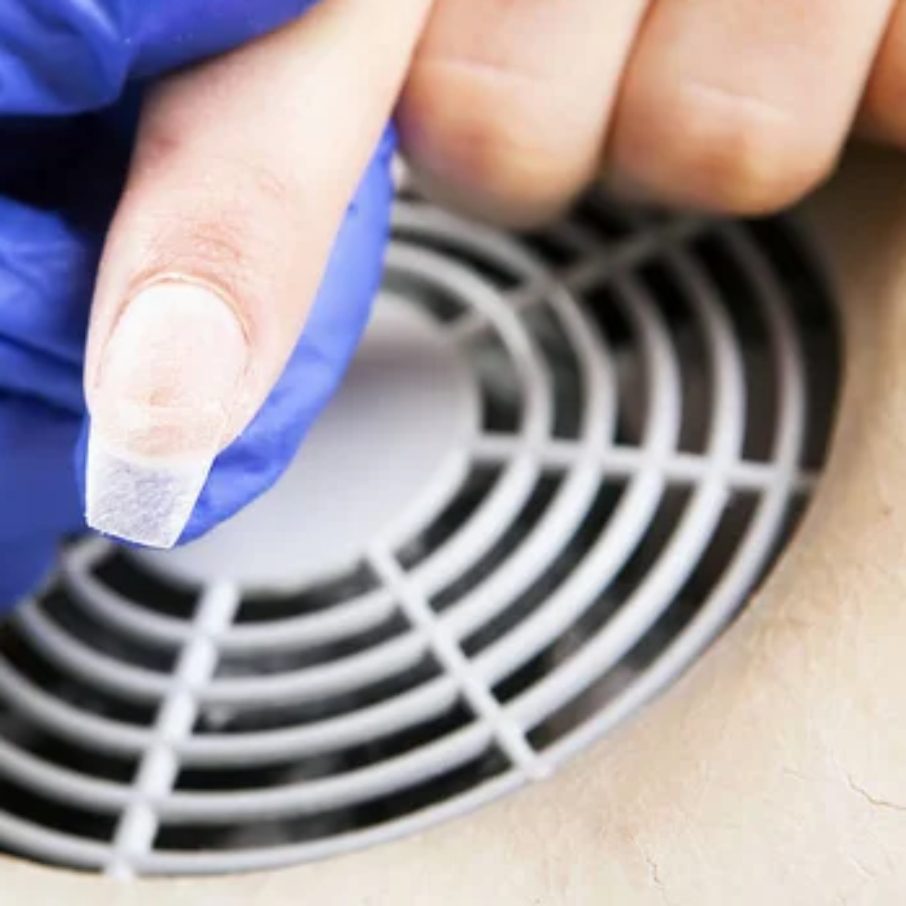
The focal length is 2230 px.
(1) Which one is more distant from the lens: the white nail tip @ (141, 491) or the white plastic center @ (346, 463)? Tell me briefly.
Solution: The white plastic center.
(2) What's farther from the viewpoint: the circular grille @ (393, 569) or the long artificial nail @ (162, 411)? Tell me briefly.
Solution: The circular grille lies farther out.
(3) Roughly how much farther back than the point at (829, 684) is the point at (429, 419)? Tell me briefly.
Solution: 1.7 in farther.
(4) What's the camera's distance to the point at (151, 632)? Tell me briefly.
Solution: It's about 8.7 in away.
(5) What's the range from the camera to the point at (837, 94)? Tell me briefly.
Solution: Its depth is about 8.3 in.
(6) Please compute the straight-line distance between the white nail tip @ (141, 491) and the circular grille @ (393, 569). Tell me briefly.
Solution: Straight line: 2.2 in.
